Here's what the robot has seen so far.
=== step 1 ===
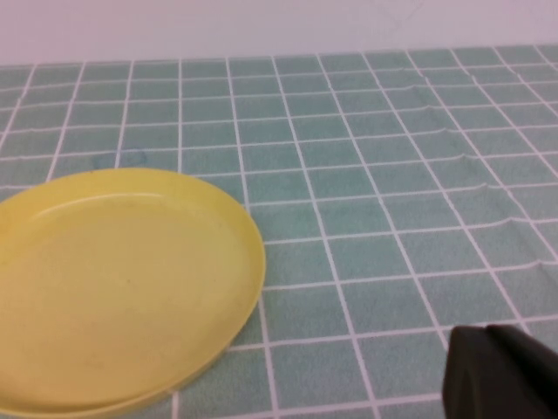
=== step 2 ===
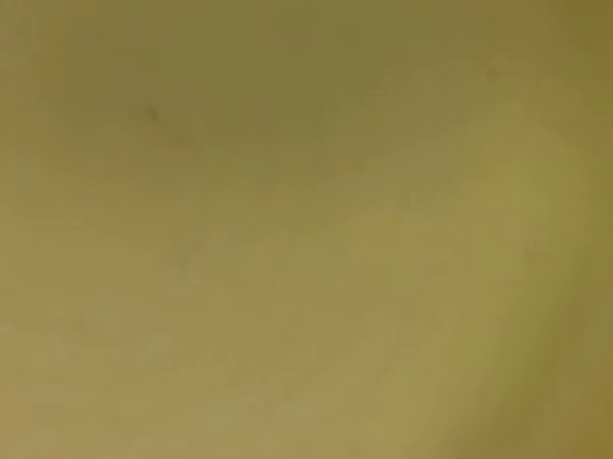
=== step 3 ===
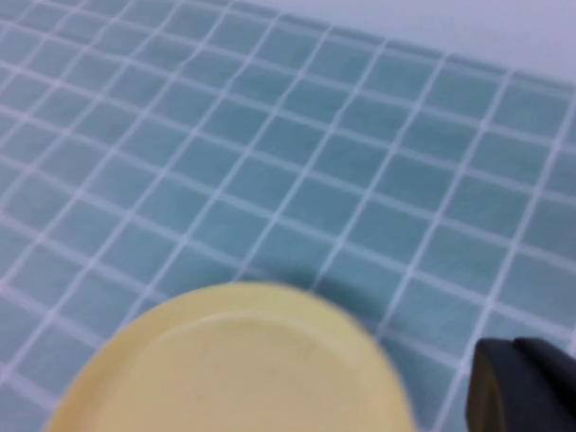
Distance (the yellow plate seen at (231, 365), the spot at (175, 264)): 0.079 meters
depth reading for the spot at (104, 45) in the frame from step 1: 0.469 meters
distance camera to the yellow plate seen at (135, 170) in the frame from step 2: 0.207 meters
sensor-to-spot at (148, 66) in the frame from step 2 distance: 0.205 meters
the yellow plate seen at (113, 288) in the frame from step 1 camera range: 0.293 meters
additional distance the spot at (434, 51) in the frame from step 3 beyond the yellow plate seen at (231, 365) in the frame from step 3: 0.101 meters
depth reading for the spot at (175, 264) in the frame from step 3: 0.361 meters
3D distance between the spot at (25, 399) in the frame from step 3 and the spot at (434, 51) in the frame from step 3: 0.352 meters
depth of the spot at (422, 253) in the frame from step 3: 0.332 meters
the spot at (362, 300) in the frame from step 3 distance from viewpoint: 0.326 meters
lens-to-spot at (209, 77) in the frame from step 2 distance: 0.204 meters
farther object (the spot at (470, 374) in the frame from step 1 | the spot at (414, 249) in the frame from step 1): the spot at (414, 249) in the frame from step 1
